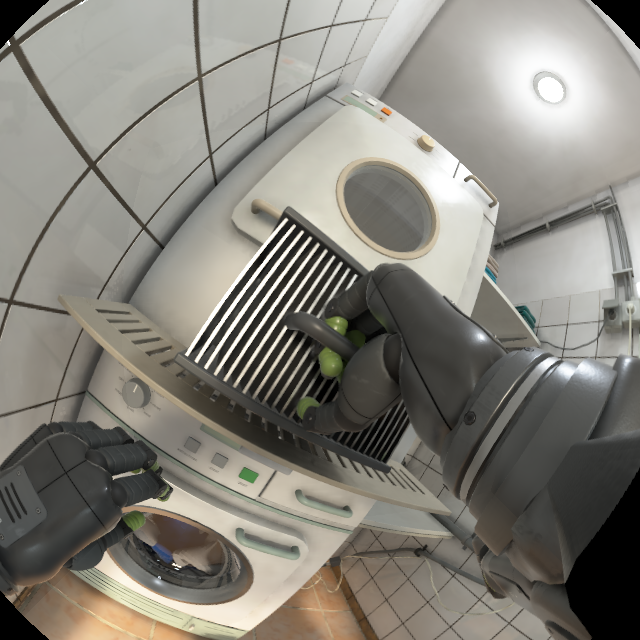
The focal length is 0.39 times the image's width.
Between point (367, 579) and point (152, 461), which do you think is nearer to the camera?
point (152, 461)

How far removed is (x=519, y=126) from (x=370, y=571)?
2.329 metres

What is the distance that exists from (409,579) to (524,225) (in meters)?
2.073

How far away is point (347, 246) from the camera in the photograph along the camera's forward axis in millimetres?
422

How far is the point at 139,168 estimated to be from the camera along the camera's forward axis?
213 mm

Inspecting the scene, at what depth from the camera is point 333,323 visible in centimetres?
16.6

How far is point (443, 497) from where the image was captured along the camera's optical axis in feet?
2.651

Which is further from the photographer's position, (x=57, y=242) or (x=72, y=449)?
(x=57, y=242)

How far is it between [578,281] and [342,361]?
129.1 centimetres

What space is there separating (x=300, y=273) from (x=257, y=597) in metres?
0.684

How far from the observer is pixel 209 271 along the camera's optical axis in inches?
15.22

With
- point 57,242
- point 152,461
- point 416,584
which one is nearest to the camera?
point 152,461

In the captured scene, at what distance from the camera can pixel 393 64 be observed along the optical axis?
27.96 inches

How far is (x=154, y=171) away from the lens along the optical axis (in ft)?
0.796

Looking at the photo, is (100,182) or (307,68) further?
(307,68)

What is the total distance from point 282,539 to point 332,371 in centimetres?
43.0

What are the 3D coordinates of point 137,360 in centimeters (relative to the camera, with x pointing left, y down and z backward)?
(18.0, 4.0, -20.2)

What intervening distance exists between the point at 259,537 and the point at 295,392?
0.389m

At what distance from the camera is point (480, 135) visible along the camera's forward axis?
3.033 feet

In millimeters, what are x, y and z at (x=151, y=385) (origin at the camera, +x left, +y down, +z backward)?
(155, 60, -191)

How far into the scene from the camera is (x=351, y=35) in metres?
0.311

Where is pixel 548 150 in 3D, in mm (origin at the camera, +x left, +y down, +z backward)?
(-1187, -881, -704)

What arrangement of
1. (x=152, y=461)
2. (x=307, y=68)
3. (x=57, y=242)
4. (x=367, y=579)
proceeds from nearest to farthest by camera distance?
(x=152, y=461), (x=57, y=242), (x=307, y=68), (x=367, y=579)
